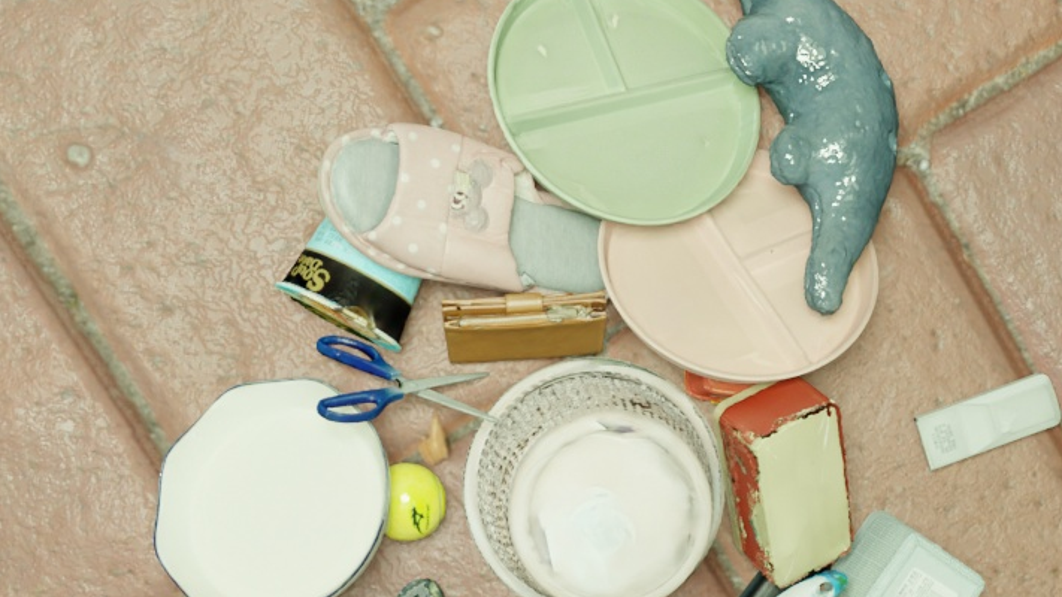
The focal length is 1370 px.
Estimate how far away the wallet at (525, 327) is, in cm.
111.4
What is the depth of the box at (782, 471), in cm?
111.4
